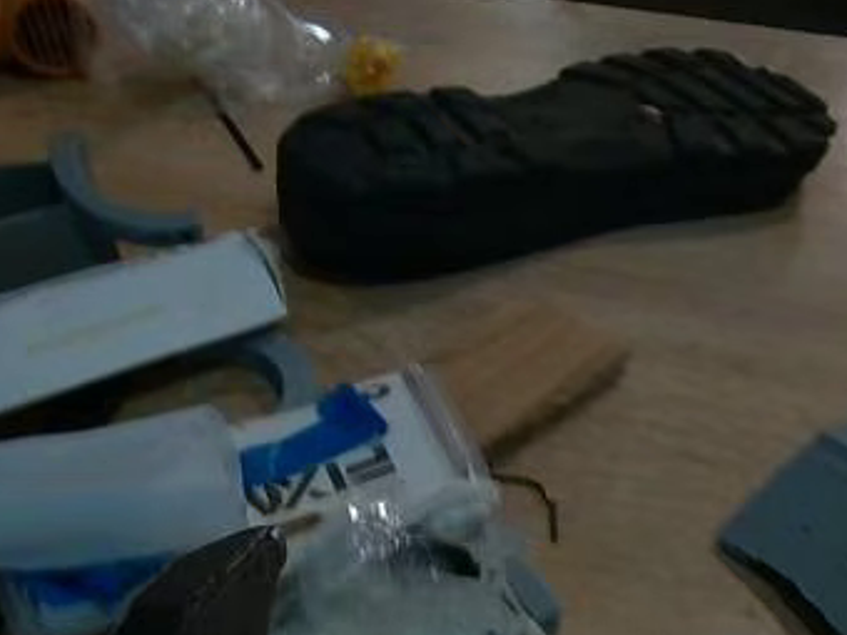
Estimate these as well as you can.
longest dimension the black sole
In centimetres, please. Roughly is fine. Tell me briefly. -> 19 cm, roughly.
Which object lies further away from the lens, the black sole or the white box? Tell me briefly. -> The black sole is further away.
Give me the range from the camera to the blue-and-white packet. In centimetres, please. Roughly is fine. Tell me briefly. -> Depth: 23 cm.
